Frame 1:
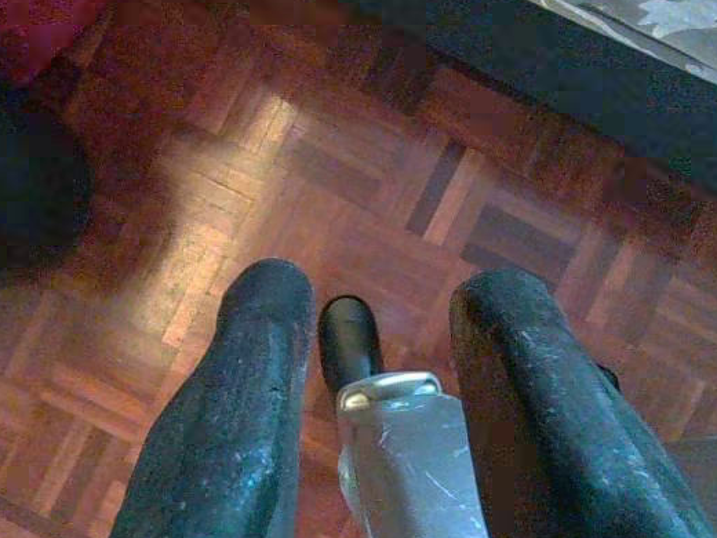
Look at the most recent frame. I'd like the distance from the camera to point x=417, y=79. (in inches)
26.2 in.
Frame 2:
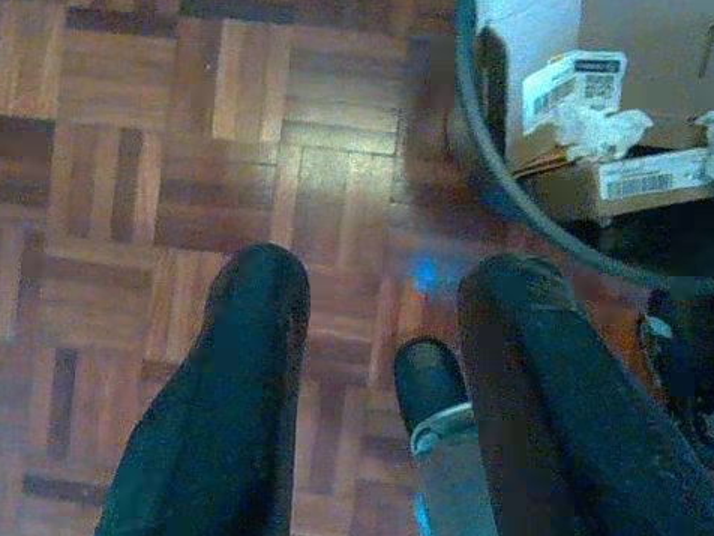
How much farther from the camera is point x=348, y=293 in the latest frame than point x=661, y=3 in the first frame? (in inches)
9.5 in.
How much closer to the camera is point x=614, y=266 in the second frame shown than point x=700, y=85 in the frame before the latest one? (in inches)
4.4 in.
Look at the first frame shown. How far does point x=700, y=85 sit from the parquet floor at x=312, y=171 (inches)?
15.5 in.
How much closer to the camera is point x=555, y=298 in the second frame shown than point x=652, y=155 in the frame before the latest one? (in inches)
22.1 in.
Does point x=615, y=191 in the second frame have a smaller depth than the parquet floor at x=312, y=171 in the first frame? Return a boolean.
True
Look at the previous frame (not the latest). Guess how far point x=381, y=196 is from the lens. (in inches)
26.3 in.
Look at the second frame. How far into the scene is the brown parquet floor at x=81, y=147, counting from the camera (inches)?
24.4 in.
